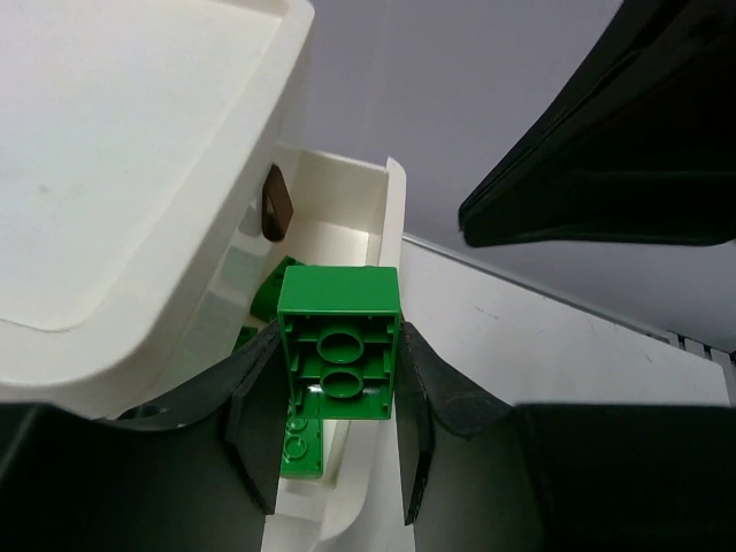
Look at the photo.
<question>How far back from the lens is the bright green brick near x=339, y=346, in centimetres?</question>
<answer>About 12.9 centimetres.</answer>
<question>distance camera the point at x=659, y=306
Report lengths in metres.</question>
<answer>It's about 0.517 metres away.</answer>
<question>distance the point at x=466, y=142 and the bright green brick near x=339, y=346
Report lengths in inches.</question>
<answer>Around 15.8 inches.</answer>
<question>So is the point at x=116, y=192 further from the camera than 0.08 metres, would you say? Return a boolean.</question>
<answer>true</answer>
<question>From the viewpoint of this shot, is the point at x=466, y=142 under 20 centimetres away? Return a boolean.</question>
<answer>false</answer>
